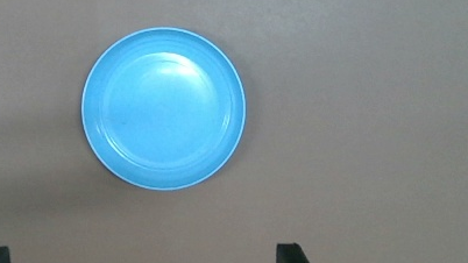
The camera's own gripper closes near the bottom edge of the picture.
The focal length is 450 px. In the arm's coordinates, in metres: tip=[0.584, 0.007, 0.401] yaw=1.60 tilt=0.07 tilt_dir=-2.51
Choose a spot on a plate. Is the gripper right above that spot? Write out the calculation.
Plate: pixel (164, 101)
Going straight down, the gripper lands at: (174, 117)
Gap right in the image ~ -0.012 m
Gap up in the image ~ 0.020 m
Image right, in the arm's axes = (cos(yaw), sin(yaw)) = (cos(1.60), sin(1.60)) = (-0.029, 1.000)
Image up, in the arm's axes = (-sin(yaw), cos(yaw)) = (-1.000, -0.029)
Move = gap right * image right + gap up * image up = -0.012 * (-0.029, 1.000) + 0.020 * (-1.000, -0.029) = (-0.020, -0.013) m
Target = tip + move = (0.584, 0.007) + (-0.020, -0.013) = (0.564, -0.006) m
Distance to move = sqrt((-0.020)**2 + (-0.013)**2) = 0.024 m
Lined up (within 0.02 m)? 0.024 >= 0.02, so no
